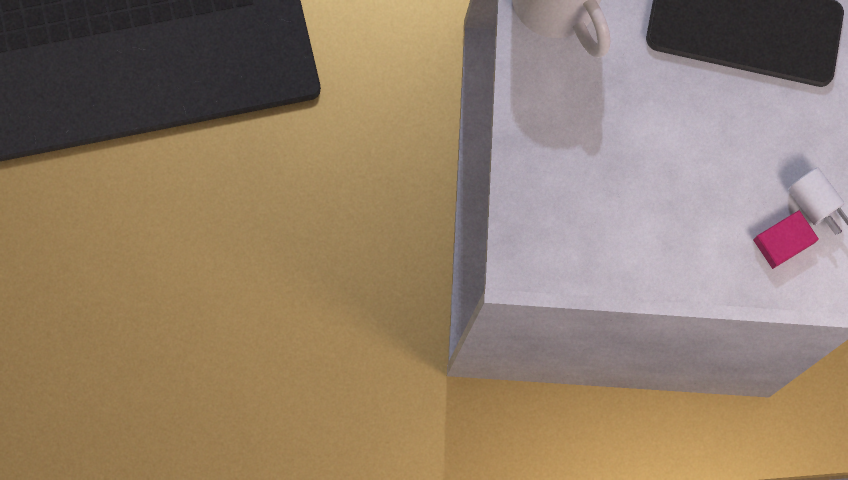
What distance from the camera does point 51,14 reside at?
196.7 centimetres

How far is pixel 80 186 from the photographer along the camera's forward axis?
1943 millimetres

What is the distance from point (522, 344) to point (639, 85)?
241mm

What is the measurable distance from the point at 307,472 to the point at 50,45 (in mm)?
454

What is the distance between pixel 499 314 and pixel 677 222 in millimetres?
155

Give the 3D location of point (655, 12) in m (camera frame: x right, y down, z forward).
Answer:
(0.183, -0.180, 1.702)

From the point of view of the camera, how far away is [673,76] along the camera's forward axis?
169.8 centimetres

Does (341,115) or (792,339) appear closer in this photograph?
(792,339)

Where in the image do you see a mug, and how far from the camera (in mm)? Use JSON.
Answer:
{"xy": [566, 21], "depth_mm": 1661}

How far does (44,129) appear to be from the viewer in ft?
6.366

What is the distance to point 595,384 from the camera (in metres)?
1.931

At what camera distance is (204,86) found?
77.30 inches

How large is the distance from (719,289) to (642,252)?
0.215ft

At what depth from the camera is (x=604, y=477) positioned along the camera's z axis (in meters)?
1.918

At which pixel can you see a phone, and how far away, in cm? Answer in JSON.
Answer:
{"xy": [752, 35], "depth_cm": 170.4}

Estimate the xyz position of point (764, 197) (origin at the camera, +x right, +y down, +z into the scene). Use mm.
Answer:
(266, -33, 1680)

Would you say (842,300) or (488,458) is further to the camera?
(488,458)

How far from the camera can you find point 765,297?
1.660 m
